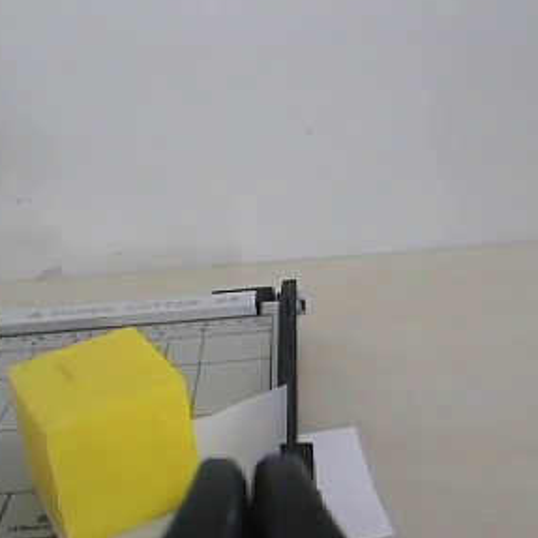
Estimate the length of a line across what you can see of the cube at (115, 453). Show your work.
Physical size: about 8.2 cm
Edge pixels: (79, 344), (139, 524)
Size in pixels = sqrt((139 - 79)^2 + (524 - 344)^2) = 190 px
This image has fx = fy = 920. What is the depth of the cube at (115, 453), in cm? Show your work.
Depth = focal length * physical size / size in pixels = 920 * 8.2 / 190 = 39.7 cm
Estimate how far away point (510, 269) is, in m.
0.65
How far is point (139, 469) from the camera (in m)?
0.38
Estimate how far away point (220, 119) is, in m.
0.66
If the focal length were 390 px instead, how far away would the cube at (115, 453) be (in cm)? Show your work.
Depth = focal length * physical size / size in pixels = 390 * 8.2 / 190 = 16.8 cm
